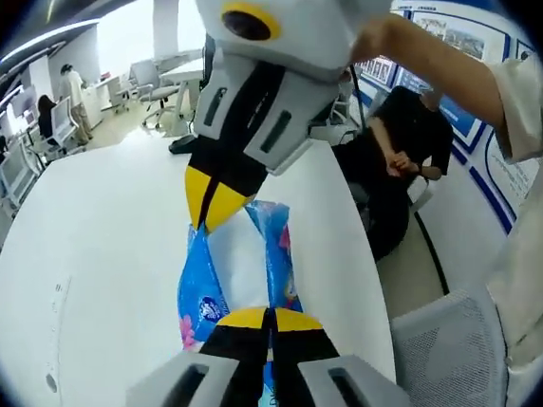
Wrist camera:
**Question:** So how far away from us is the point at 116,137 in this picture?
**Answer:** 2003 mm

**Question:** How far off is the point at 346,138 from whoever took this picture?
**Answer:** 983 mm

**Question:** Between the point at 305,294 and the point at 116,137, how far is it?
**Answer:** 2963 mm

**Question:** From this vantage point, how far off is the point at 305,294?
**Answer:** 263 mm

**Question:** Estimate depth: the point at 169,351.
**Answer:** 185 mm

